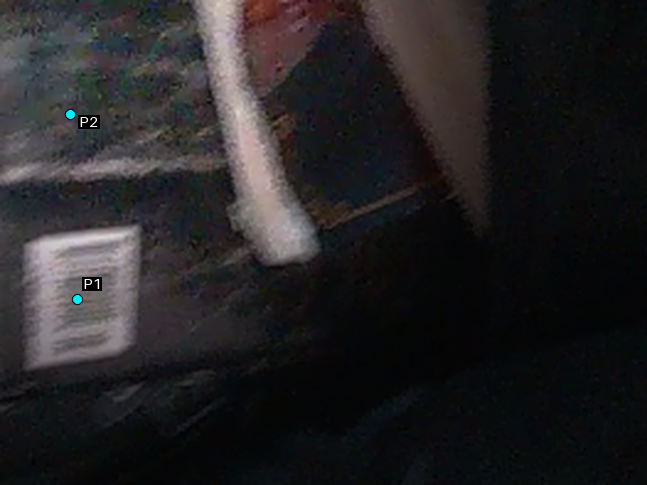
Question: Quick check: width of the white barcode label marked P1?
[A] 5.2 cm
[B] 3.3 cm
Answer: B

